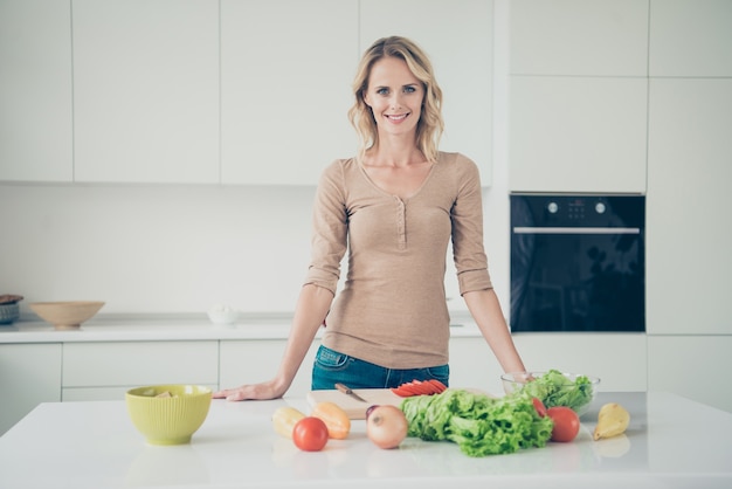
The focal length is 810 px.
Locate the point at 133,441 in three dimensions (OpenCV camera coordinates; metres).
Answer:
(-0.41, 0.35, 1.43)

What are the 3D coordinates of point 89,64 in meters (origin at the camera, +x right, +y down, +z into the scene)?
(-1.17, -0.76, 3.43)

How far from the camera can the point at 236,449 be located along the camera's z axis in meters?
1.38

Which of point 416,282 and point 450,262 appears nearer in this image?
point 416,282

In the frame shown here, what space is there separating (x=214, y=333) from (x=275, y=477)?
210 cm

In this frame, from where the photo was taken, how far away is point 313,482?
3.84ft

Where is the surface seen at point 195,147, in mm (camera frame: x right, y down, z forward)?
(-730, -414, 3484)

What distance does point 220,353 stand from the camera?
3250 mm

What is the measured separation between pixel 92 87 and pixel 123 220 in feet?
2.17

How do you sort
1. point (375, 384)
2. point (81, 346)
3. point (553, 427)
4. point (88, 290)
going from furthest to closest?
point (88, 290), point (81, 346), point (375, 384), point (553, 427)

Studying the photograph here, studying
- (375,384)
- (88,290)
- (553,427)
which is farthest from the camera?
(88,290)

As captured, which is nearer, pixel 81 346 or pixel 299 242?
pixel 81 346

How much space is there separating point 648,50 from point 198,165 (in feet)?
6.42

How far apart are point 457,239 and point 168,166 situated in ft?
5.61

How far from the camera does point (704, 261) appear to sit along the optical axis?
340 cm

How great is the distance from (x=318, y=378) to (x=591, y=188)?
1.71 meters

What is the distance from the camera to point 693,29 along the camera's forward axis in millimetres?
3385

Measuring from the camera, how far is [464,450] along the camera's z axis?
1316mm

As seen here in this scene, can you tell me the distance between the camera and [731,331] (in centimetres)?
343

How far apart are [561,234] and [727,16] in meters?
1.15

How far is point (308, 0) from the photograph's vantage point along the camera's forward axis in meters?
3.51

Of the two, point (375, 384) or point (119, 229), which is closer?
point (375, 384)

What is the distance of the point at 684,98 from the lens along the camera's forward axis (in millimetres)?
3398
